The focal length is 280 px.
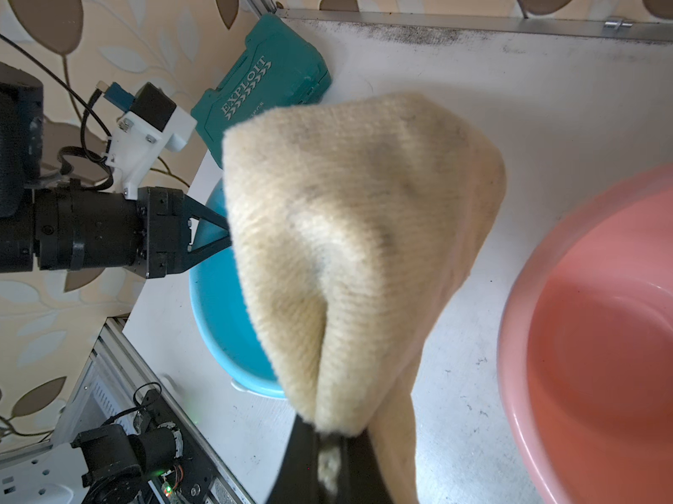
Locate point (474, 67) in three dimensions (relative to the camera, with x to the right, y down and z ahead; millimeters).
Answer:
(191, -240, 399)

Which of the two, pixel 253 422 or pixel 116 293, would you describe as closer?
pixel 253 422

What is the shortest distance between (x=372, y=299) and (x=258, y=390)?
0.711ft

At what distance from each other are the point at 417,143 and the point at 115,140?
10.48 inches

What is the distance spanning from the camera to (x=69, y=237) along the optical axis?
20.1 centimetres

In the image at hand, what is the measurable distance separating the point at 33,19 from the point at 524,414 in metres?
0.677

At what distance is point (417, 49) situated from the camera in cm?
43.9

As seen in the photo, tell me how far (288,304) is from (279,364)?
0.015 metres

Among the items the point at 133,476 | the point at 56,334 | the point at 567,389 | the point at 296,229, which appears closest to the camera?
the point at 296,229

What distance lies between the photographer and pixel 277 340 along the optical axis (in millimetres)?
70

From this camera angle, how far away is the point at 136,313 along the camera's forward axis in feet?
1.855

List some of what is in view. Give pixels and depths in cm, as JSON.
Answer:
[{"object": "stained beige cloth", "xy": [357, 244], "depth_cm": 6.0}, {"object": "blue bucket", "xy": [221, 318], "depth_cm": 27.7}, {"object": "pink bucket", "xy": [619, 332], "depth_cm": 28.9}]

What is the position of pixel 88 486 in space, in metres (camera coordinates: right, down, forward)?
(-0.310, 0.273, 0.343)

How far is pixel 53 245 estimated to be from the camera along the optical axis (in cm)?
19.6

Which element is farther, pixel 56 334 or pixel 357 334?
pixel 56 334

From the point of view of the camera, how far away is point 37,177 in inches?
7.18

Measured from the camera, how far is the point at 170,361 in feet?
1.647

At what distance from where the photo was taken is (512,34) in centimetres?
39.0
